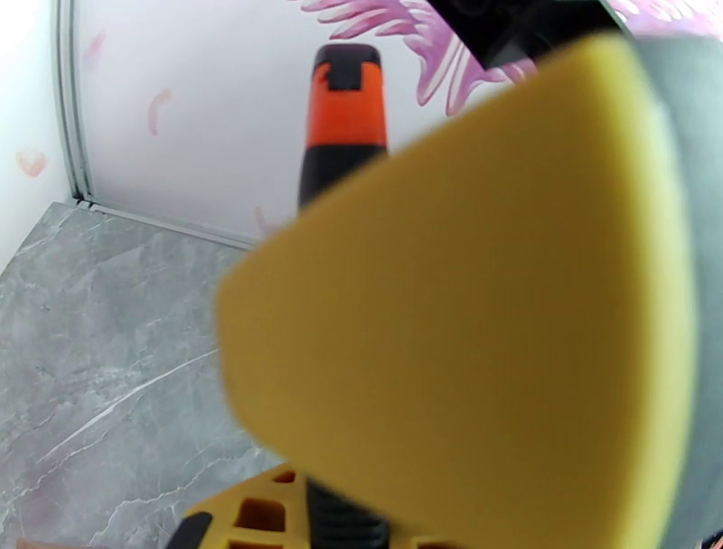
The orange-and-black tool handle located at x=344, y=108 is less than 40 millimetres from camera, true?
no
Pixel x=70, y=321 is less than 220 millimetres from camera, true?
no
Pixel x=196, y=214 is less than 260 millimetres from camera, true?
no
Pixel x=192, y=467 is less than 580 millimetres from camera, true?
yes
Pixel x=276, y=152 is less than 200 millimetres from camera, true?
no
